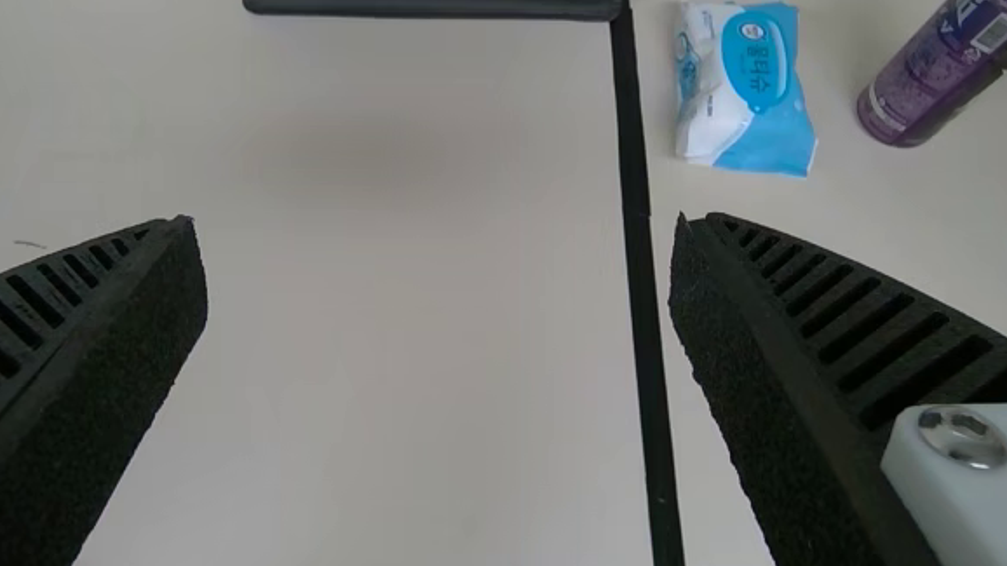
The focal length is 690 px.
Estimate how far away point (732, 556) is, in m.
0.385
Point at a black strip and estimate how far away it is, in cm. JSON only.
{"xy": [643, 279], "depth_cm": 45.4}
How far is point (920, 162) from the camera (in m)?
0.495
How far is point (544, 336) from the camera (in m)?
0.437
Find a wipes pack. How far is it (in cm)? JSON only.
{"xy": [743, 89], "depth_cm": 45.3}
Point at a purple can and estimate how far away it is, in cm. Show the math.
Location: (957, 46)
Opposite edges: (934, 14), (1000, 76)
Apparent span = √((1000 − 934)² + (76 − 14)²) = 91 px
Real span ≈ 5.3 cm
Distance = focal length × real span / apparent span = 690 × 5.3 / 91 = 40.2 cm
